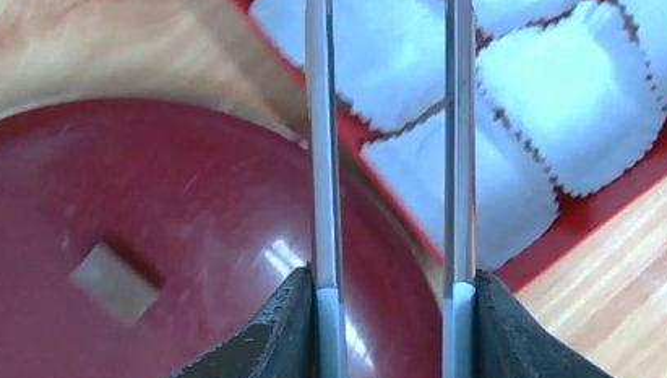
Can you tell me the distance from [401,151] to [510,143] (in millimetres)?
52

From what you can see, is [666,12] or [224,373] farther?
[666,12]

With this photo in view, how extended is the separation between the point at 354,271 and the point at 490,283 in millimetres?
219

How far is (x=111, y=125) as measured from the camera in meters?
0.341

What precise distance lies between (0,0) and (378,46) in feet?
0.574

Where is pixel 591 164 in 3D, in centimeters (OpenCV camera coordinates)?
(12.2, -1.1, 32.2)

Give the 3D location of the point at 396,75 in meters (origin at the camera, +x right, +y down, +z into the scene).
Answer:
(0.030, -0.053, 0.330)

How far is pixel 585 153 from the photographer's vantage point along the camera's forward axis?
0.322m

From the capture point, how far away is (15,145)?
343 millimetres

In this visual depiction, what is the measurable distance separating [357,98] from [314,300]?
0.211m

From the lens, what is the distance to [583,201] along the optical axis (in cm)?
32.6

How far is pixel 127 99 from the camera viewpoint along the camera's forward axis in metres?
0.320

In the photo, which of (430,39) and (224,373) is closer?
(224,373)

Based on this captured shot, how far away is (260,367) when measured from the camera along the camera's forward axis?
0.093m

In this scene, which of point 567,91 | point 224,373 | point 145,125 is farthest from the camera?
point 145,125

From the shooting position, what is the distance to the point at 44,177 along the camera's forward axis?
1.134ft

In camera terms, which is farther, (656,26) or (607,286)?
(607,286)

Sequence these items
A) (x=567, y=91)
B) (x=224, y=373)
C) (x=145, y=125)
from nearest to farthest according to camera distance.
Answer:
(x=224, y=373) < (x=567, y=91) < (x=145, y=125)

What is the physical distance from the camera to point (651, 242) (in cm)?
34.8

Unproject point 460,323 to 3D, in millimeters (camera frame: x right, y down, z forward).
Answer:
(23, 24, 124)

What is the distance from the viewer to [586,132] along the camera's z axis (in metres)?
0.321

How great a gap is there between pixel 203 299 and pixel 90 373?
0.224ft

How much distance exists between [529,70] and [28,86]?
0.234 meters
